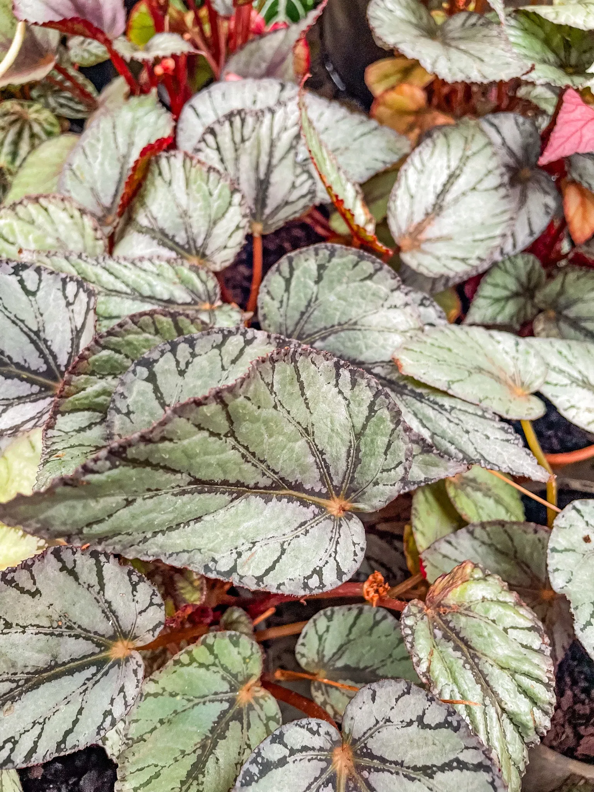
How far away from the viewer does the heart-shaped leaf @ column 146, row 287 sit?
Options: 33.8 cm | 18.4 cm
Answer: 33.8 cm
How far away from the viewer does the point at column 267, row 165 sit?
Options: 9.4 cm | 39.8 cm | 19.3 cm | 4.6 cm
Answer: 39.8 cm
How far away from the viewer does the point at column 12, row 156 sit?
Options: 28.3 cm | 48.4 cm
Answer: 48.4 cm
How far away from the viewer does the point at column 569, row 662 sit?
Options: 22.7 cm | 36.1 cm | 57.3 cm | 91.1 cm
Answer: 36.1 cm
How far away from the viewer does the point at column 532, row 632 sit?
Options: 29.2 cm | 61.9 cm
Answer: 29.2 cm
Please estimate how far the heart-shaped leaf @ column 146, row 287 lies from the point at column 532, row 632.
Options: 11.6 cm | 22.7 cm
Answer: 22.7 cm
